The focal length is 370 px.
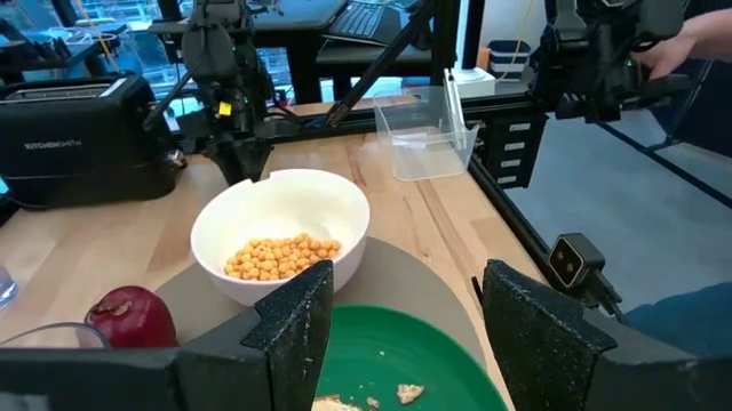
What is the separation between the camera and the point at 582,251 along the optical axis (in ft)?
1.245

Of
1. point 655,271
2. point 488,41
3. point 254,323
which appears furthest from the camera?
point 488,41

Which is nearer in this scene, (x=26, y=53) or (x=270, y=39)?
(x=270, y=39)

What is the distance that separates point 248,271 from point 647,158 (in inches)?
102.15

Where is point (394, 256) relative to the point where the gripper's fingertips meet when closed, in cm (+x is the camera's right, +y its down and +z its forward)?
(2.0, 3.9, 35.1)

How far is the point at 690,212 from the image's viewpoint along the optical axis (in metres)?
1.802

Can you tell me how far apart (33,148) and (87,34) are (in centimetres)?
179.2

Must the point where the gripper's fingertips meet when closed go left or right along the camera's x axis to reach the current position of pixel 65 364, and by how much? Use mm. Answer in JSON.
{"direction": "left", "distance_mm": 40}

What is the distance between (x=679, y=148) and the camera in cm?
227.0

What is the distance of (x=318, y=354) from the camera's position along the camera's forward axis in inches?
3.47

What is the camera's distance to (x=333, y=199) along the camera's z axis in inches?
17.66

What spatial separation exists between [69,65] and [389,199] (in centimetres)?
178.1

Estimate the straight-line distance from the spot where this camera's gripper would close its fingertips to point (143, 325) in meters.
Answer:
0.296

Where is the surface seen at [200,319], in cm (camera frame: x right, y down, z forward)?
(-18.1, 11.8, 39.6)

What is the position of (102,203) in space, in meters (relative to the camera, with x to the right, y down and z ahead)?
(-0.418, -0.009, 0.574)

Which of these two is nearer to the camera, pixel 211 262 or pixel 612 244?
pixel 211 262

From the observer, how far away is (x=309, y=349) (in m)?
0.080

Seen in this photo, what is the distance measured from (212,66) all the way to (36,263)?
34.8cm

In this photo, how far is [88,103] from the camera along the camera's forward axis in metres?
0.493

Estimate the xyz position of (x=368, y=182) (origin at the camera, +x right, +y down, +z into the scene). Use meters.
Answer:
(-0.001, -0.044, 0.596)

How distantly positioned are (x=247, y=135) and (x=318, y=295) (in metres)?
0.431

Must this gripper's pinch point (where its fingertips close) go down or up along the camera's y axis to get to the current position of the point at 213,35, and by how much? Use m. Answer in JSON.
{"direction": "up", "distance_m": 0.221}

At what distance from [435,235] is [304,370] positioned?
0.425m

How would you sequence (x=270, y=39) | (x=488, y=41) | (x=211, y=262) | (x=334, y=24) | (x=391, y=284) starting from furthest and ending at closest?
(x=488, y=41)
(x=334, y=24)
(x=270, y=39)
(x=391, y=284)
(x=211, y=262)

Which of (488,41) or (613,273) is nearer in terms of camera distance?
(613,273)

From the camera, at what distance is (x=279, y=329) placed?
0.214 feet

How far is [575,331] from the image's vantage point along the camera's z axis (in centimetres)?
6.4
